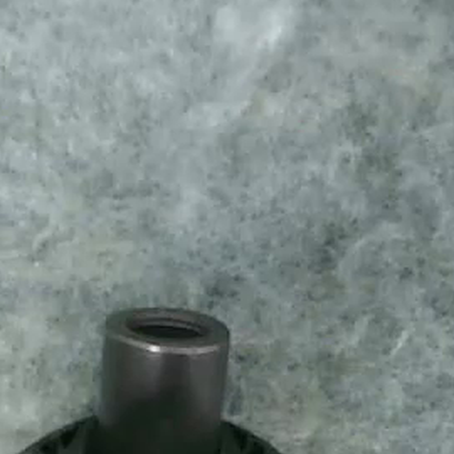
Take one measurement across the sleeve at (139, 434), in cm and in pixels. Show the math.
True size: about 1.9 cm
Edges: (96, 431), (219, 440)
Size in pixels = sqrt((219 - 96)^2 + (440 - 431)^2) = 123 px
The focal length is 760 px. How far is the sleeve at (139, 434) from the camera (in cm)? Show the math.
Depth = focal length * true size / size in pixels = 760 * 1.9 / 123 = 11.7 cm
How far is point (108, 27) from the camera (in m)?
0.122
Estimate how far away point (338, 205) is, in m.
0.132
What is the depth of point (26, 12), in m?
0.121
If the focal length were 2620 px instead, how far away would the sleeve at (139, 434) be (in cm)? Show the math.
Depth = focal length * true size / size in pixels = 2620 * 1.9 / 123 = 40.5 cm
